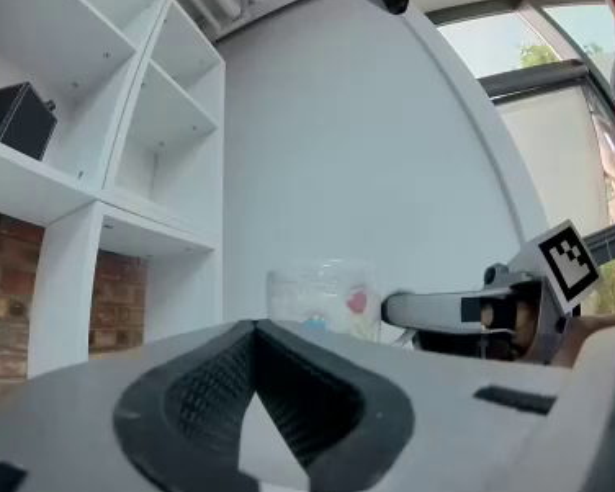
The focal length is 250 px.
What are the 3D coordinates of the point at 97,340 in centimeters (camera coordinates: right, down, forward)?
(-49.9, 26.4, 46.8)

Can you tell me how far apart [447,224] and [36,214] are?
1.019m

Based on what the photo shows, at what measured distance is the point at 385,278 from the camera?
787 mm

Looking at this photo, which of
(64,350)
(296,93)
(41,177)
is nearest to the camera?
(41,177)

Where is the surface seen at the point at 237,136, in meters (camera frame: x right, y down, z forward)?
(-0.308, -0.504, 1.025)

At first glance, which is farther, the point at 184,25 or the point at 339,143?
the point at 339,143

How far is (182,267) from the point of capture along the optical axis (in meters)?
0.521

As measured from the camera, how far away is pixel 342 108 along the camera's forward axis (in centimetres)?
92.8

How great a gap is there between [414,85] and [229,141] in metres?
0.838

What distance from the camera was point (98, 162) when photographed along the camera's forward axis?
0.252 m

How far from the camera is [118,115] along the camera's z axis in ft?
0.924

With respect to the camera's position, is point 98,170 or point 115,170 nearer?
point 98,170

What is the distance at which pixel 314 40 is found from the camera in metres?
1.047

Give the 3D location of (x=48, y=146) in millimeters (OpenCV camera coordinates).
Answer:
(-535, -192, 308)

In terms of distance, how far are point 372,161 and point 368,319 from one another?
30.32 inches

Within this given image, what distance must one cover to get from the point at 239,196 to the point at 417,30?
3.691ft

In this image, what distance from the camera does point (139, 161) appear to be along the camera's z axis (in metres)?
0.572

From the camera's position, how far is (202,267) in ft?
1.656

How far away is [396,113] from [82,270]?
1.041m

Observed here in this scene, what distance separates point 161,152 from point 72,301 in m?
0.561

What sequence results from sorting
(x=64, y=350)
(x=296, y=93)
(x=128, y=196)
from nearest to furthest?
(x=64, y=350) → (x=128, y=196) → (x=296, y=93)

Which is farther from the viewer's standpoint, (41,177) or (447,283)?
(447,283)

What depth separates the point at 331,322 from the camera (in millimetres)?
187
